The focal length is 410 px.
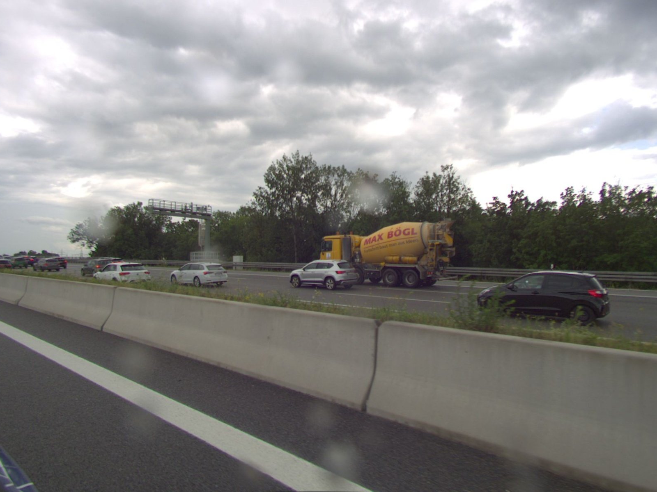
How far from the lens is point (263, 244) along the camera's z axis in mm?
79250

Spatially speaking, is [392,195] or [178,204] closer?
[178,204]

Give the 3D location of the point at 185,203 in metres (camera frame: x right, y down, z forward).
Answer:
(-18.32, -5.28, 52.16)

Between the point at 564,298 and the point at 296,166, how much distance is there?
63371mm

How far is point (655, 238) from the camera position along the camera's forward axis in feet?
154

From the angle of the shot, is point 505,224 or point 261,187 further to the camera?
point 261,187

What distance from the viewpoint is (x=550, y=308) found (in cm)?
1236

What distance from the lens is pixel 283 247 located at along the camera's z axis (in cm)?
7860

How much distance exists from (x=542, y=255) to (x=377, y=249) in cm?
3599

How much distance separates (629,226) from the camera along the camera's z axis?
53.3 meters

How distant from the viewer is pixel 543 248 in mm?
52518

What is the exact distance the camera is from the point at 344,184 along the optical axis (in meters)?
69.7

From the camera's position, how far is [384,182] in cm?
6727

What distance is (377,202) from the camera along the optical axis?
65853 mm

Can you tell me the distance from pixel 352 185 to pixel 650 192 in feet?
131

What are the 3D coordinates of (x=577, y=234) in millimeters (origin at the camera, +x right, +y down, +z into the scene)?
(30217, -1333, 50620)

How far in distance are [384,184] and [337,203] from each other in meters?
8.20

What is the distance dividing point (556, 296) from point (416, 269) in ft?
38.9

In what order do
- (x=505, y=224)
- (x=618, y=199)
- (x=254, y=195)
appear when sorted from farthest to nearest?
(x=254, y=195)
(x=505, y=224)
(x=618, y=199)

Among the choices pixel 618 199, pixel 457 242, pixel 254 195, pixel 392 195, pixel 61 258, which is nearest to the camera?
pixel 457 242

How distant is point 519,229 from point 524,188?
26.4ft

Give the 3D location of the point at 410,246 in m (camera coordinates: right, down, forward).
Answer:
(4.64, 0.04, 23.50)
